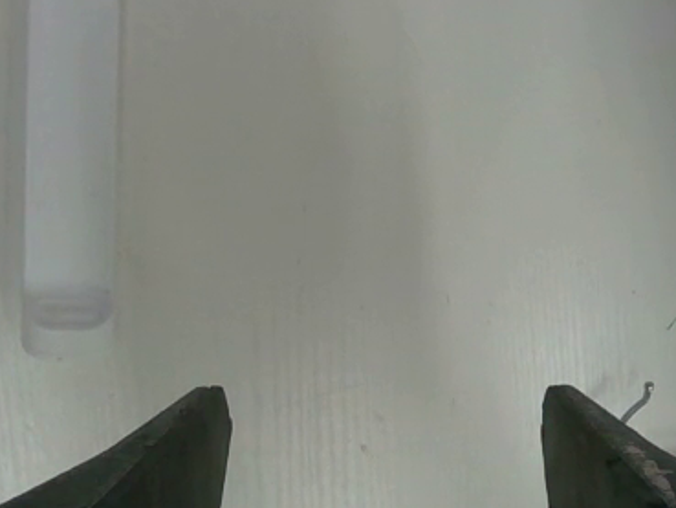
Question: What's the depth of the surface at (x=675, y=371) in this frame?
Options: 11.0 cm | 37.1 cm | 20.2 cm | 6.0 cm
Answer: 37.1 cm

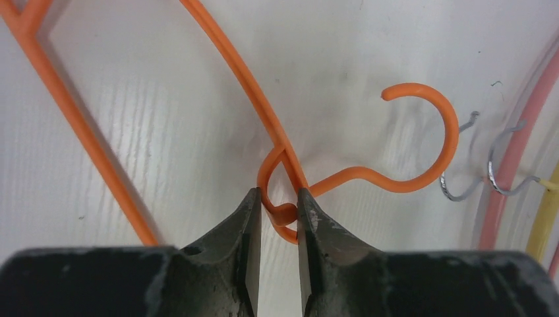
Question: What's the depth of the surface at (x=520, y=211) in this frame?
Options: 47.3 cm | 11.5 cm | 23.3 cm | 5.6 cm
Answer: 23.3 cm

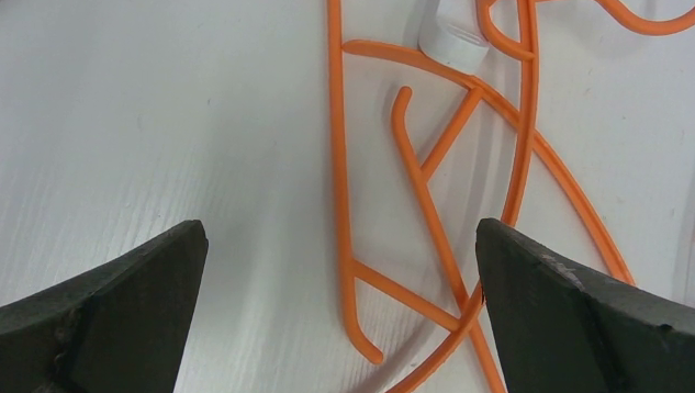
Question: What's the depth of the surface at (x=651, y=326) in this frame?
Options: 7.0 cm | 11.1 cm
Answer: 7.0 cm

